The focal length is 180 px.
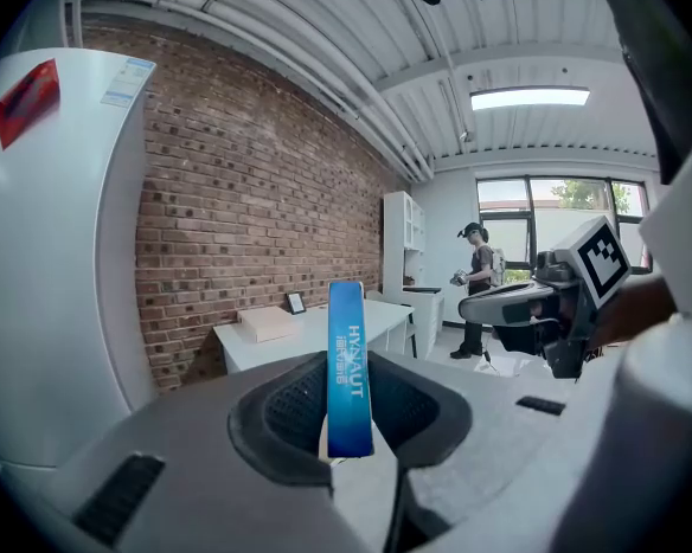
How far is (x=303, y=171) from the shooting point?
1.150 meters

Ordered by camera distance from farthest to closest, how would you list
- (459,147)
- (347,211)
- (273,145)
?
1. (459,147)
2. (347,211)
3. (273,145)

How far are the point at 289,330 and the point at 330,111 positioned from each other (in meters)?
1.836

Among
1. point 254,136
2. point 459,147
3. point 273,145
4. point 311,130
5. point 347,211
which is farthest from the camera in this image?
point 459,147

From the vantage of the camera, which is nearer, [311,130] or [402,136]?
[311,130]

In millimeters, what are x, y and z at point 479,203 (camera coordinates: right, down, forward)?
(2315, -1246, 2528)

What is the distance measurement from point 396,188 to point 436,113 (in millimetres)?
1167

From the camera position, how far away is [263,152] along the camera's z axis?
896mm

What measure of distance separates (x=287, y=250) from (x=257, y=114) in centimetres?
92.4

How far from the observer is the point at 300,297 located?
1198 millimetres

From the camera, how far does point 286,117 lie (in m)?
0.958

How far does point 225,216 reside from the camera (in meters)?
0.796

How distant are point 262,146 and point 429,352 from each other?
2513mm

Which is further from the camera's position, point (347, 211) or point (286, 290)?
point (347, 211)

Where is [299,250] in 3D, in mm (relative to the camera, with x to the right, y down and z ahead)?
(-324, -180, 1202)

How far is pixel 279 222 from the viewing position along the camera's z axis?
3.457 feet

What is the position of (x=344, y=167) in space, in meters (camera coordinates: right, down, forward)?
(-0.015, -1.012, 1.488)

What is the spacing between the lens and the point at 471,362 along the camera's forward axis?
166.0 cm

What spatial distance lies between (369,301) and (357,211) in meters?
0.883

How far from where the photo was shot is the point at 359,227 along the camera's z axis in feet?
5.732

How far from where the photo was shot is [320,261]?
1370 mm

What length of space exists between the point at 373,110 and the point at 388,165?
2.733 feet

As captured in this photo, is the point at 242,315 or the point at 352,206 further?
the point at 352,206
